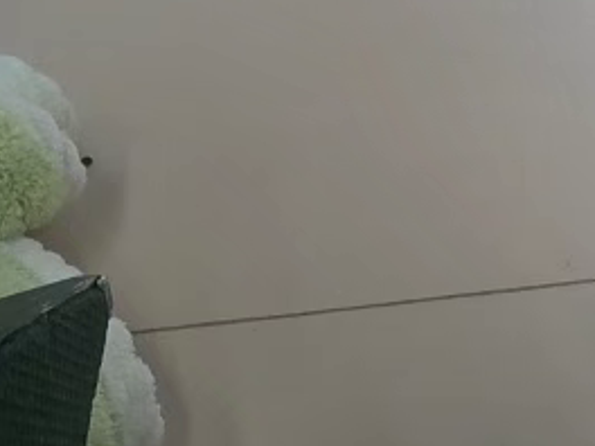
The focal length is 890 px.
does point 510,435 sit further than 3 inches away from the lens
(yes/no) yes
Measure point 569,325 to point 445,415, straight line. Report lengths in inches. approximately 1.4 inches
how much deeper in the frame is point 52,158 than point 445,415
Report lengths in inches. approximately 1.0 inches
